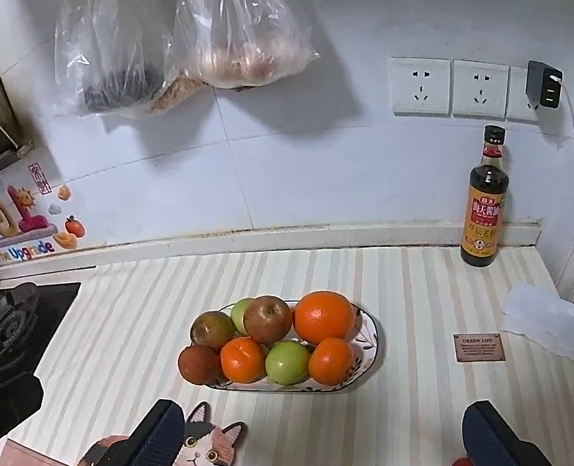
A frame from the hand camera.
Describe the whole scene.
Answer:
A striped counter stands against a pale tiled wall, with a plate of round fruit in the middle and a dark bottle with a red and yellow label at the back right. Filled plastic bags hang above, and there are sockets and colourful stickers on the wall. A small brown card and a white tissue lie on the right, and dark gripper parts show at the bottom edge.
Let me know how far beyond the white tissue seen at 546,318 the spot at pixel 400,194 sits along the viewing direction. Report lengths in centimeters. Number only.
Answer:
17.2
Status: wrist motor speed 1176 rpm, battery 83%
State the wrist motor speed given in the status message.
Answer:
1176 rpm
Compare the dark sauce bottle seen at 485,202 with the spot at pixel 296,174: which one is closer to the camera?
Answer:
dark sauce bottle seen at 485,202
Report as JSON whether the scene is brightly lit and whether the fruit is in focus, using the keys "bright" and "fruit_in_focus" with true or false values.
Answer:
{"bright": true, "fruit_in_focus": true}
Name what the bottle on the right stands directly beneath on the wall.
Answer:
The power sockets
distance from the white tissue seen at 546,318 to the oval patterned plate seen at 374,342 (centimeters)? Number only.
Answer:
26.9
